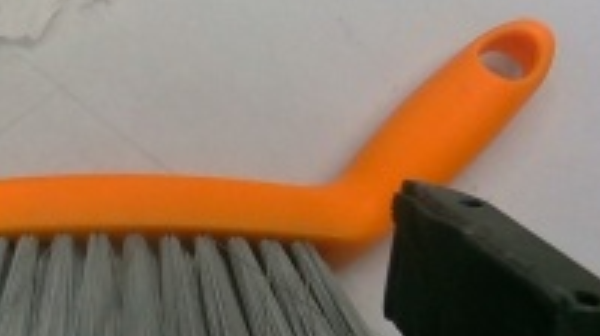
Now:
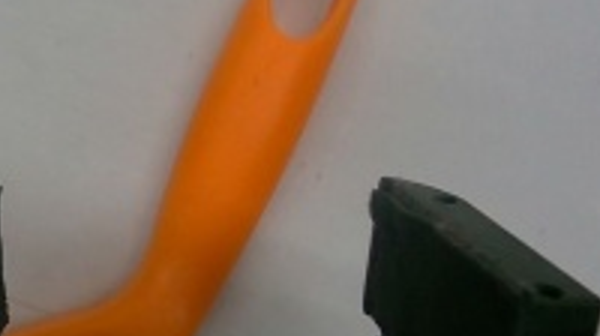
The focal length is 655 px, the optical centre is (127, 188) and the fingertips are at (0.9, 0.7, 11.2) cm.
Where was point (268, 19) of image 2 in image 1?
[474, 63]
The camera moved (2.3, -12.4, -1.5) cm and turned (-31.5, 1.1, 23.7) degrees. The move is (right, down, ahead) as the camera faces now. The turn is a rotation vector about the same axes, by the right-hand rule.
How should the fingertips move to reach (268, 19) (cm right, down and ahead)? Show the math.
Same point in image 1: (474, 63)
Lens distortion: small
Without the rotation = (474, 63) rotated by (31.5, -1.1, -23.7) degrees = (393, -603)
Shift in y = -603 - 19 = -622 px
Pixels from centre = -603 - 188 = -791 px
Depth = (focal length · move down - pixels from centre · move ahead) / shift = (655 · (-12.4) - (-791) · (-1.5)) / (-622) = (-8122 - 1186.5) / (-622) = -9308.5 / (-622) = 15.0 cm
Right of the camera = (x - centre x) · depth / focal length = (268 - 127) · 15.0 / 655 = 3.2 cm
Down from the camera = (y - centre y) · depth / focal length = (19 - 188) · 15.0 / 655 = -3.9 cm
From the fingertips = (right, down, depth) - fingertips = (3.2, -3.9, 15.0) - (0.9, 0.7, 11.2) = (2.3, -4.6, 3.8) cm
Between the fingers? no
